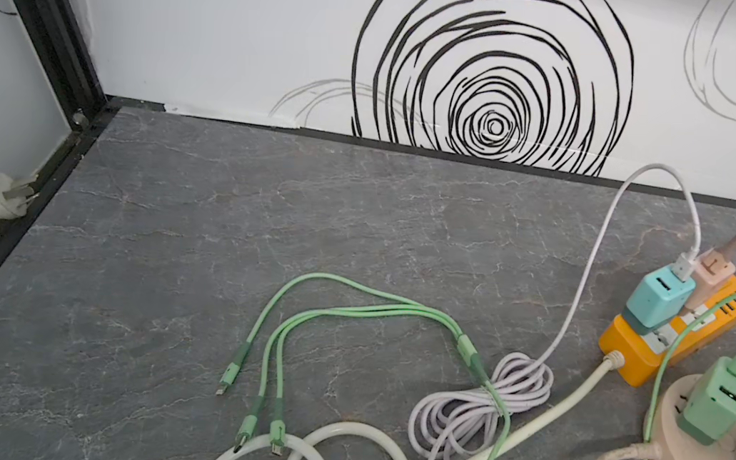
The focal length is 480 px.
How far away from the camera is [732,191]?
548 mm

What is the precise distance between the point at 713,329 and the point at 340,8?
0.448 metres

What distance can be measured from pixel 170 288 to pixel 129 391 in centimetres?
7.9

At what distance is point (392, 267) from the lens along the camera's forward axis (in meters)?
0.423

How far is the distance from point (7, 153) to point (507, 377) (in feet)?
1.554

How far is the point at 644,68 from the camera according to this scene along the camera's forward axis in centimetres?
48.2

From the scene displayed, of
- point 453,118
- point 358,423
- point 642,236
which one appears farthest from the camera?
point 453,118

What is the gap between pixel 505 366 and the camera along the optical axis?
13.78 inches

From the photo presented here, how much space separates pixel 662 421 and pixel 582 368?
0.071 metres

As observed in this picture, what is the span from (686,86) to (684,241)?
0.161 metres

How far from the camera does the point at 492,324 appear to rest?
15.25 inches

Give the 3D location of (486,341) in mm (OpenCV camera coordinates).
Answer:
(98, 86, 376)

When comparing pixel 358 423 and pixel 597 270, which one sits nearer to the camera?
pixel 358 423

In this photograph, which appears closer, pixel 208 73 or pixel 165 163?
pixel 165 163

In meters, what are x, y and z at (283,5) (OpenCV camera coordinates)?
(-0.076, -0.204, 0.510)

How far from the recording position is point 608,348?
0.365 meters

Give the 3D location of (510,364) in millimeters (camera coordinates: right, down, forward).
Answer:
(110, 97, 349)

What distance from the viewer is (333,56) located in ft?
1.748

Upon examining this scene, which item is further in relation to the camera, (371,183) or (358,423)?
(371,183)

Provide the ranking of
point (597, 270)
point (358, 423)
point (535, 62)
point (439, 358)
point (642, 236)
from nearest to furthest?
point (358, 423), point (439, 358), point (597, 270), point (642, 236), point (535, 62)

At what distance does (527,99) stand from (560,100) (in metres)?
0.037

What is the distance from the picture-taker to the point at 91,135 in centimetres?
53.5

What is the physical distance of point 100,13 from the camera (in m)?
0.544
